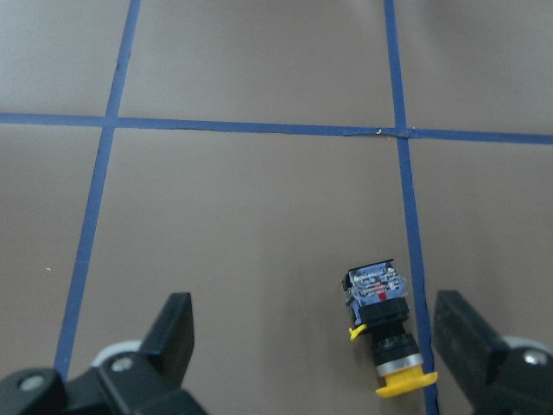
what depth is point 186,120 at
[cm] 33.5 centimetres
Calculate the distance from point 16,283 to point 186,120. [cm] 17.1 centimetres
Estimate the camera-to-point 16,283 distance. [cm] 27.6 centimetres
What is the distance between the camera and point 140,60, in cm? 35.7 centimetres
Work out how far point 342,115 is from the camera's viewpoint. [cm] 34.6 centimetres
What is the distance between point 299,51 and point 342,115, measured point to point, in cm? 7.8 centimetres
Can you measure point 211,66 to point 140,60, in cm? 6.2 centimetres
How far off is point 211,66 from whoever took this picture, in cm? 35.9 centimetres
